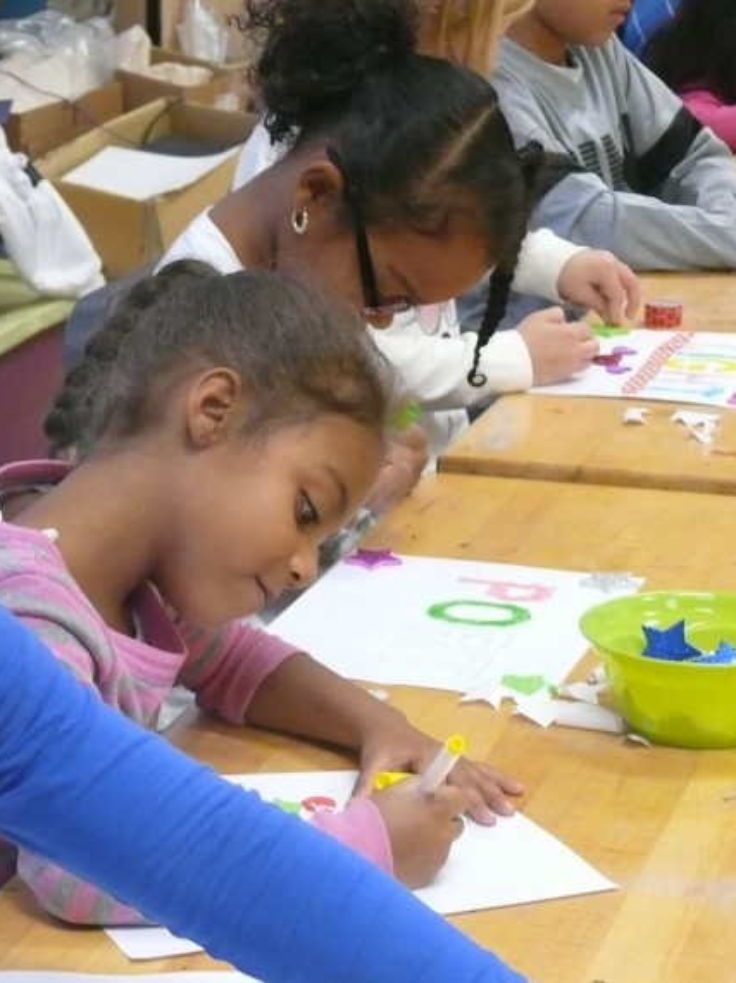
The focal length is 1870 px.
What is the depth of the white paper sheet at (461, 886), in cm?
112.9
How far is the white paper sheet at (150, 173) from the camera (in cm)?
388.3
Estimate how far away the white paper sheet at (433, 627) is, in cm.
152.8
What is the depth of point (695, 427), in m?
1.989
